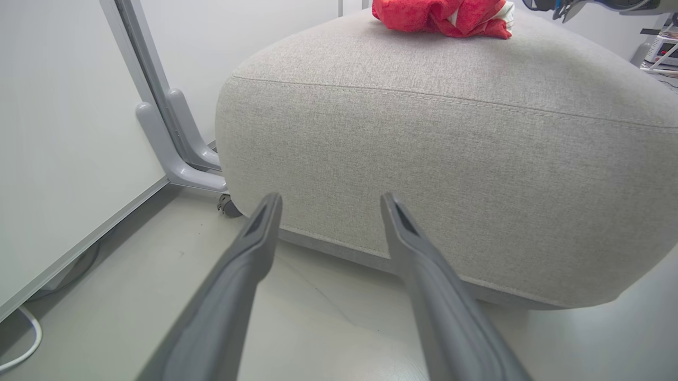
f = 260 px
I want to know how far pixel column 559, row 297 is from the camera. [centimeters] 29.0
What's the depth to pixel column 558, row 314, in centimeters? 39.8
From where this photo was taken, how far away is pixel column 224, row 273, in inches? 2.8
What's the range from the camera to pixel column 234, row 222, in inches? 22.6
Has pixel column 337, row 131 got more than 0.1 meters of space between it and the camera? yes
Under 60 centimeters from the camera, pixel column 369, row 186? yes
